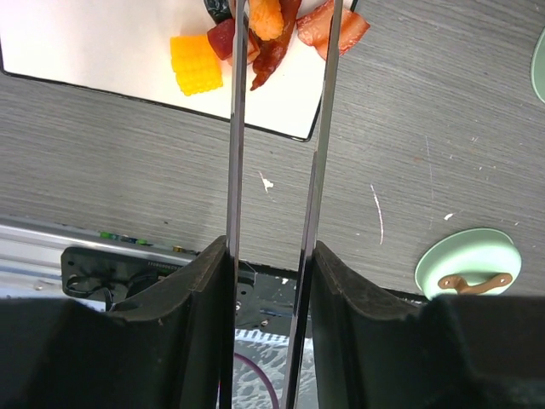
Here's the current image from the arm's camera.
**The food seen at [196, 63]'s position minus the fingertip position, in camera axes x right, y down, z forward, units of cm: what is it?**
(-4.4, -10.3, 5.2)

